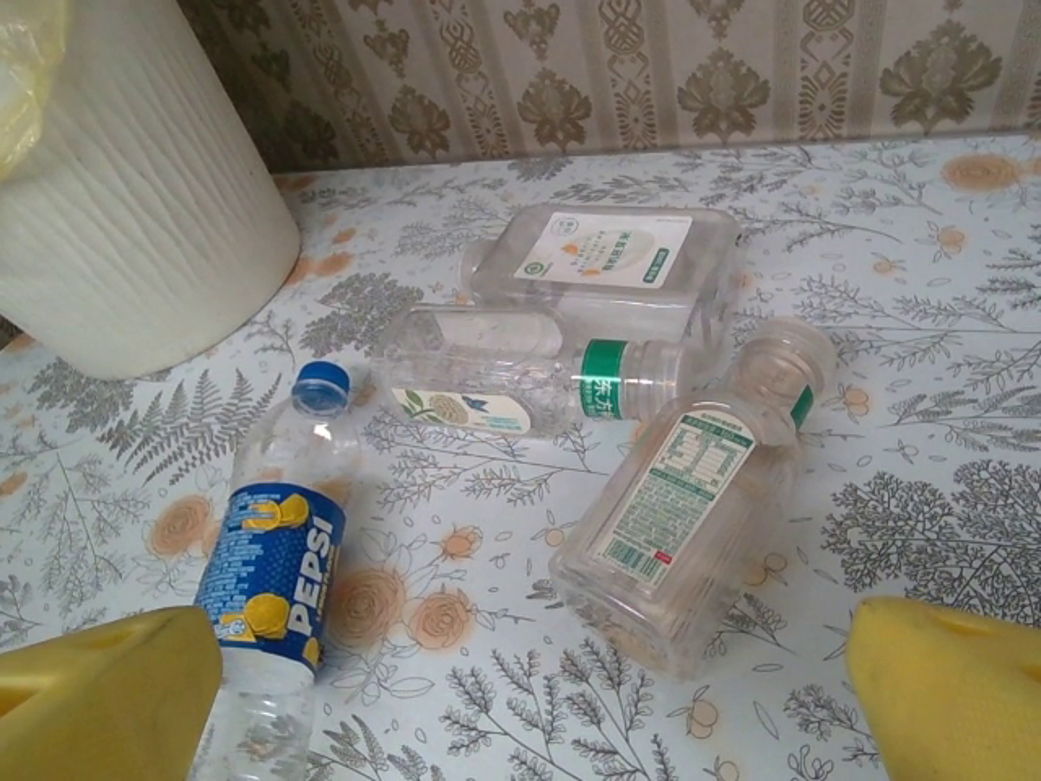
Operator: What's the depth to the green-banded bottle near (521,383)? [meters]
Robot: 0.310 meters
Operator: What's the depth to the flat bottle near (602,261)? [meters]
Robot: 0.347 meters
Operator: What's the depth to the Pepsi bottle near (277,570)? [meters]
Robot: 0.266 meters
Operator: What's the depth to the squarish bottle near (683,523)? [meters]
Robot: 0.226 meters
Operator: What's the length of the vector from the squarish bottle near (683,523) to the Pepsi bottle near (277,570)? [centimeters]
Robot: 16.8 centimeters
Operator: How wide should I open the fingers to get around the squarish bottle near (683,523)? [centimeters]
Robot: 6.7 centimeters
